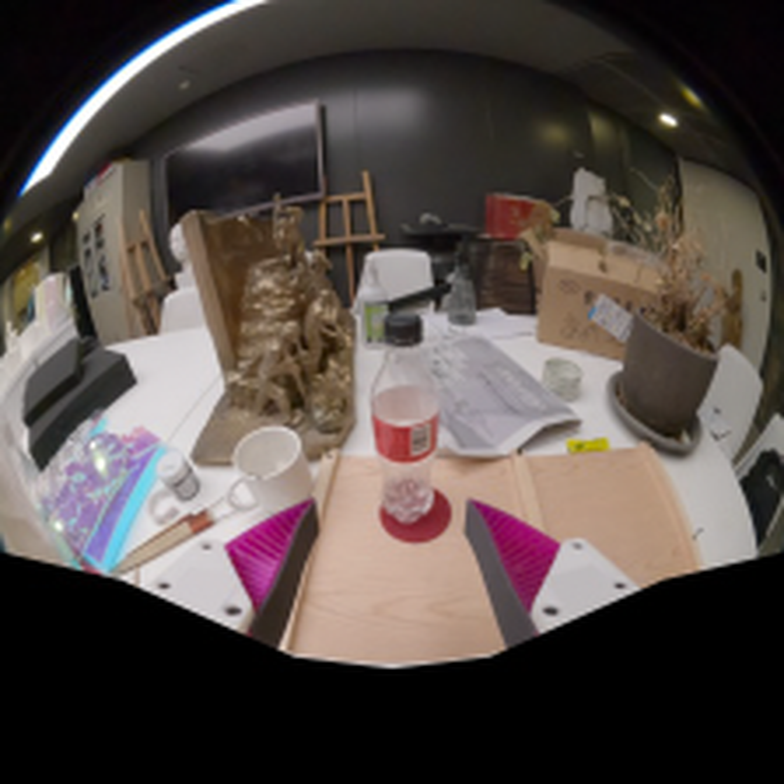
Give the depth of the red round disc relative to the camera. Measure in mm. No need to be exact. 343 mm.
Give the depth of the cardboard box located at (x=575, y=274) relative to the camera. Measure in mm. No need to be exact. 610 mm.
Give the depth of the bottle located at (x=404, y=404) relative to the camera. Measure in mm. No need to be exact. 247 mm.
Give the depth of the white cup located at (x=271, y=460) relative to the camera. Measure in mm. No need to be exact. 391 mm.
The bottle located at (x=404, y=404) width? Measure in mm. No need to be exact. 50 mm.
